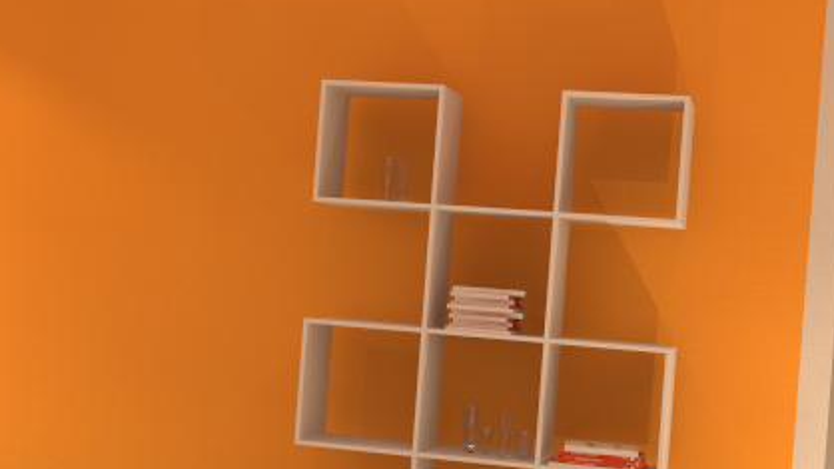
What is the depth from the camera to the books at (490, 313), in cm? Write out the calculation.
Edge pixels: (448, 312), (524, 315)
Real span parallel to the image plane: about 24.8 cm
Span in pixels = sqrt((524 - 448)^2 + (315 - 312)^2) = 76 px
Focal length: about 1770 px
Distance from the camera = focal length * real span / span in pixels = 1770 * 24.8 / 76 = 577.6 cm
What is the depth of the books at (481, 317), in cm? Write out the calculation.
Edge pixels: (448, 315), (522, 320)
Real span parallel to the image plane: about 24.5 cm
Span in pixels = sqrt((522 - 448)^2 + (320 - 315)^2) = 74 px
Distance from the camera = focal length * real span / span in pixels = 1770 * 24.5 / 74 = 586.0 cm
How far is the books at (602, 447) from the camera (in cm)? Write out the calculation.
Edge pixels: (564, 444), (640, 452)
Real span parallel to the image plane: about 24.5 cm
Span in pixels = sqrt((640 - 564)^2 + (452 - 444)^2) = 76 px
Distance from the camera = focal length * real span / span in pixels = 1770 * 24.5 / 76 = 570.6 cm
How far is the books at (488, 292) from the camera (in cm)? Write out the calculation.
Edge pixels: (450, 291), (526, 292)
Real span parallel to the image plane: about 25.0 cm
Span in pixels = sqrt((526 - 450)^2 + (292 - 291)^2) = 76 px
Distance from the camera = focal length * real span / span in pixels = 1770 * 25.0 / 76 = 582.2 cm
